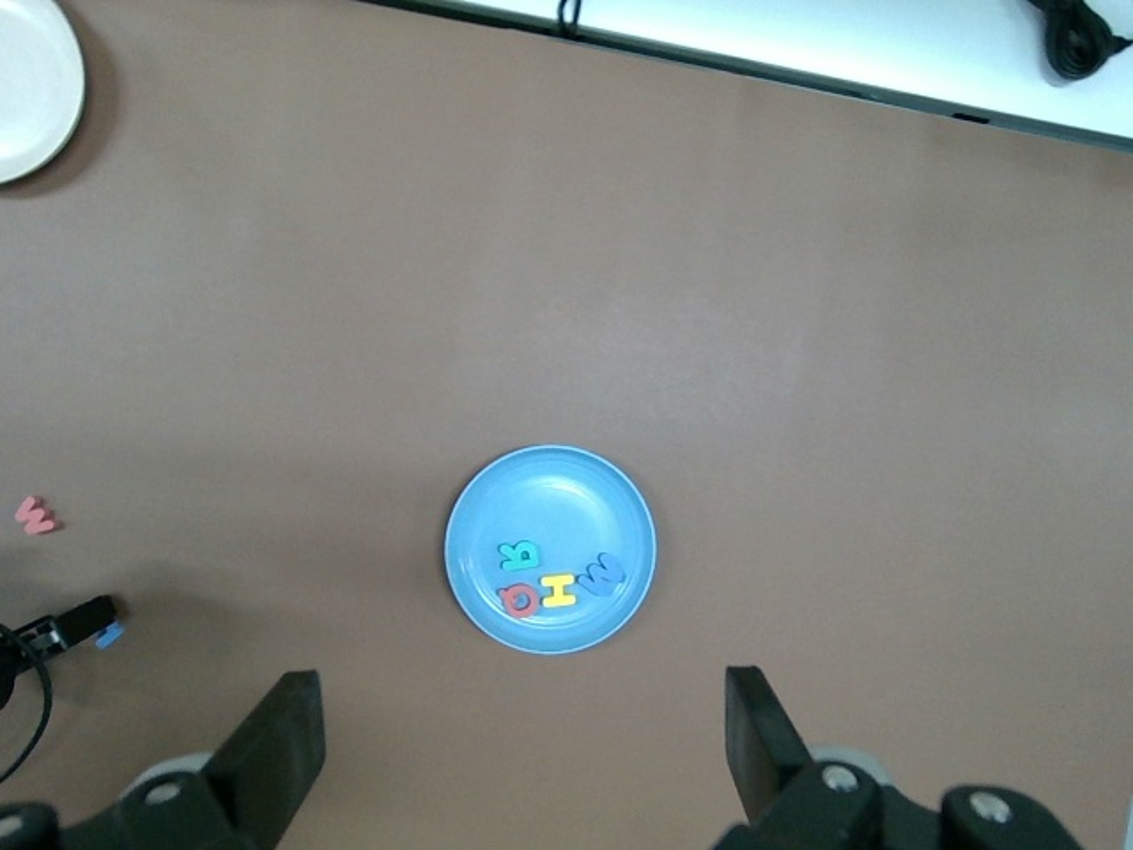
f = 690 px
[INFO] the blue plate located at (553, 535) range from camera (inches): 25.9
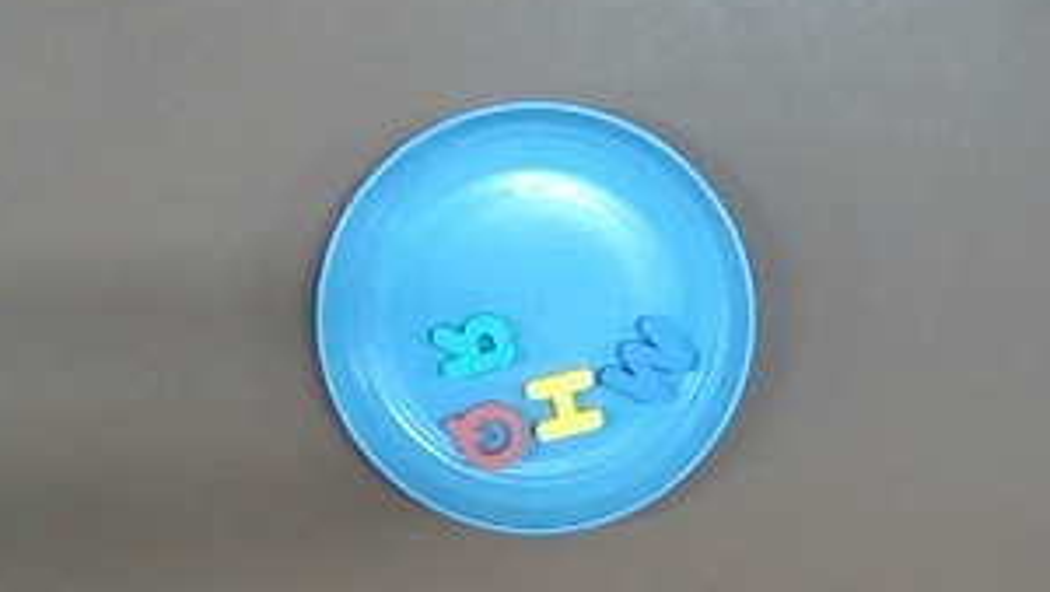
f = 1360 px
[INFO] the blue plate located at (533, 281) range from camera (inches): 24.6
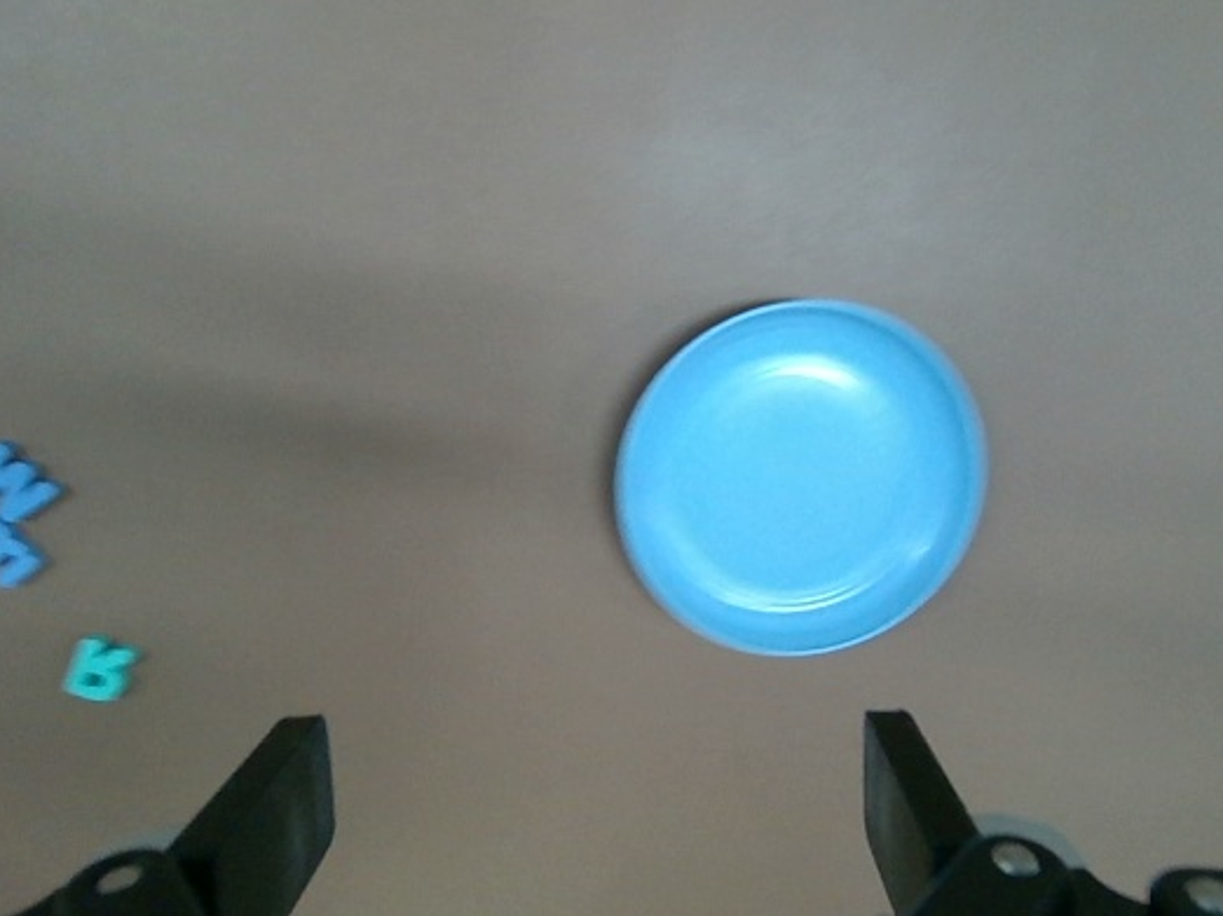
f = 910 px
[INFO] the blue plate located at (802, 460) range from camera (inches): 19.7
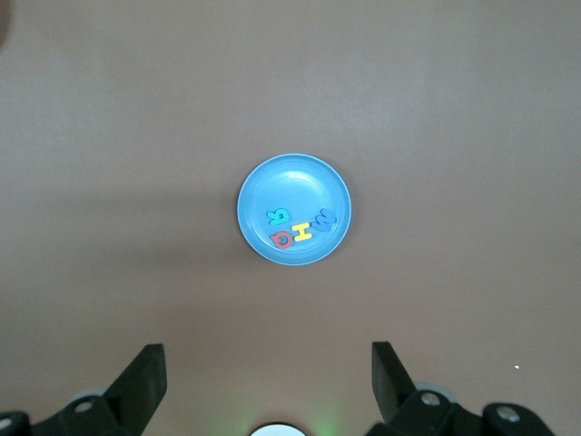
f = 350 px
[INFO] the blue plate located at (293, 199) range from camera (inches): 24.6
